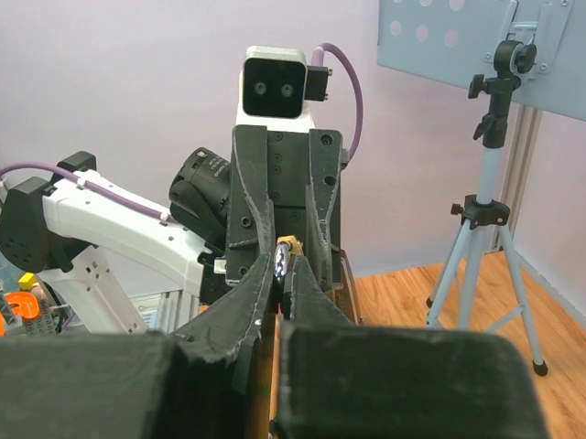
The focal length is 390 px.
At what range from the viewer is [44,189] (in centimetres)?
38.5

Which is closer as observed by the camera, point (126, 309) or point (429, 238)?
point (126, 309)

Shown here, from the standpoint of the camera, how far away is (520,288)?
56.1 centimetres

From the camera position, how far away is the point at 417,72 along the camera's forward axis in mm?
553

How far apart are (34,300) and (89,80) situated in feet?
1.602

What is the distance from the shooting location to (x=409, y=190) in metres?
0.846

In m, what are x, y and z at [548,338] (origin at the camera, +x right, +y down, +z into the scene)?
(0.454, 0.213, 0.695)

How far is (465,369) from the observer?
3.2cm

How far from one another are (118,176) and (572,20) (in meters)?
0.715

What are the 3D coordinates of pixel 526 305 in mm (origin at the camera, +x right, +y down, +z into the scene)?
(342, 126, 573)

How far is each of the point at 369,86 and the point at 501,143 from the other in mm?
318

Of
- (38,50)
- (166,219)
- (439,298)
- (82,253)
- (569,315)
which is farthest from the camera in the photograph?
(569,315)

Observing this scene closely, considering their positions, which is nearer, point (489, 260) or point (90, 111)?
point (90, 111)

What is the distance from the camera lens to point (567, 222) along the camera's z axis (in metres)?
0.747

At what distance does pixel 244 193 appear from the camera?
233mm

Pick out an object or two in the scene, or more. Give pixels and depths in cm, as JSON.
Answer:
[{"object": "tripod", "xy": [481, 219], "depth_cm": 50.9}, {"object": "steel shackle", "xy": [278, 261], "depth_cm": 13.3}]

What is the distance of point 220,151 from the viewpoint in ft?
2.443

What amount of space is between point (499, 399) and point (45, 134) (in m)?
0.812
